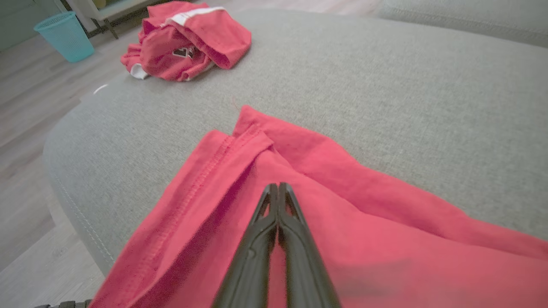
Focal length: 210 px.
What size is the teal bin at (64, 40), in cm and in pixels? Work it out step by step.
True size ≈ 31.4 cm
Opposite edges: (52, 17), (75, 61)
Size in pixels = sqrt((75 - 52)^2 + (61 - 17)^2) = 50 px
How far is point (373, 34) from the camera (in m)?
0.269
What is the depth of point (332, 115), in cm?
18.5
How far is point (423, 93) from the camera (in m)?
0.183
